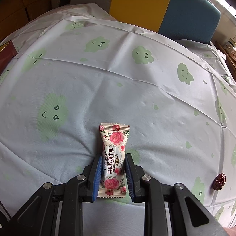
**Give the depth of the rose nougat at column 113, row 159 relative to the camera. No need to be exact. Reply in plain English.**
The rose nougat at column 113, row 159 lies at roughly 105 mm from the camera.

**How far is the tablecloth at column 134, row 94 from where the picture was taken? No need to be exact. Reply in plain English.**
The tablecloth at column 134, row 94 is at a depth of 151 mm.

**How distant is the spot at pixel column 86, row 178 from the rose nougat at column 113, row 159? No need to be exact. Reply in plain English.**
The distance separating the rose nougat at column 113, row 159 and the spot at pixel column 86, row 178 is roughly 38 mm.

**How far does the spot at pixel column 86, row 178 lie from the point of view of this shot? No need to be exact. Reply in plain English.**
The distance between the lens and the spot at pixel column 86, row 178 is 71 mm.

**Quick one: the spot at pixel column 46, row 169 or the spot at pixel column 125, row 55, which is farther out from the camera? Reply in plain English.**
Between the spot at pixel column 125, row 55 and the spot at pixel column 46, row 169, the more distant from the lens is the spot at pixel column 125, row 55.

